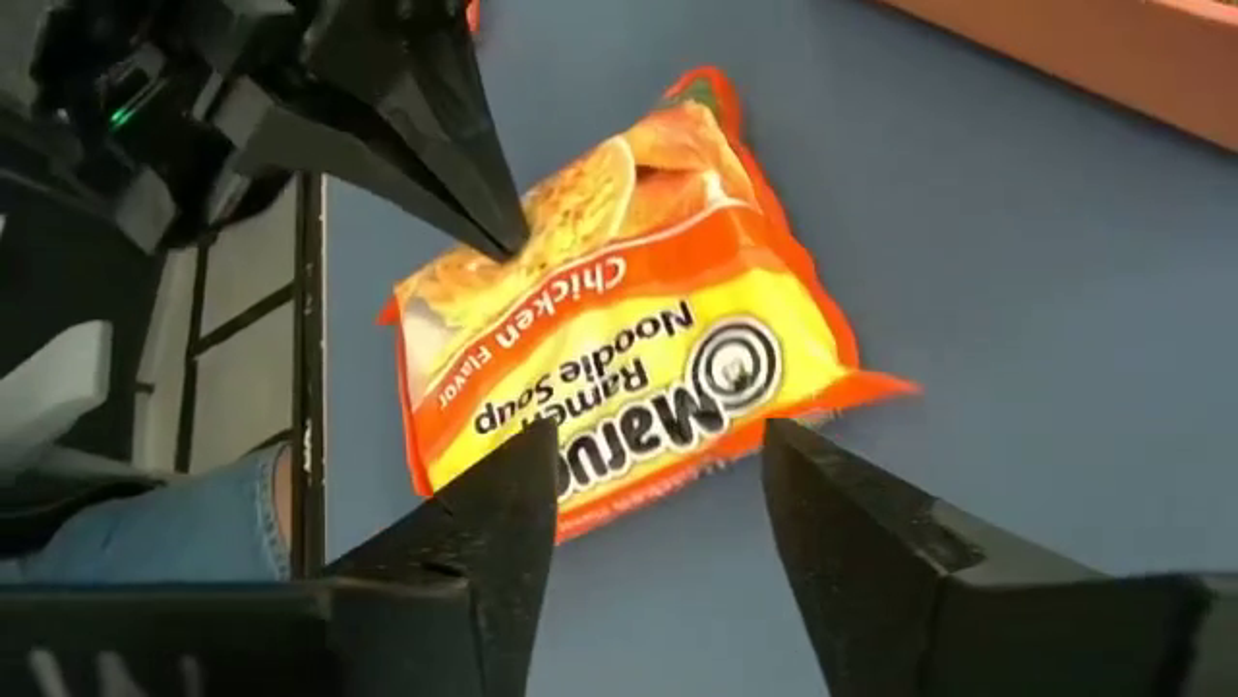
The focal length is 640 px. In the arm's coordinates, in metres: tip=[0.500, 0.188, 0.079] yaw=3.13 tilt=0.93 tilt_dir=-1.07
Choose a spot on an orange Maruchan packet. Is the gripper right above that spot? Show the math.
Orange Maruchan packet: at (654, 332)
Going straight down, the gripper lands at: (799, 506)
Error right in the picture ≈ -0.020 m
Error up in the picture ≈ 0.040 m
Picture right, in the arm's axes = (cos(yaw), sin(yaw)) = (cos(3.13), sin(3.13)) = (-1.000, 0.012)
Picture up, in the arm's axes = (-sin(yaw), cos(yaw)) = (-0.012, -1.000)
Move = error right * picture right + error up * picture up = -0.020 * (-1.000, 0.012) + 0.040 * (-0.012, -1.000) = (0.020, -0.040) m
Target = tip + move = (0.500, 0.188) + (0.020, -0.040) = (0.520, 0.148) m
Length of the move = sqrt(0.020^2 + (-0.040)^2) = 0.045 m
Lined up (within 0.02 m)? 0.045 >= 0.02, so no
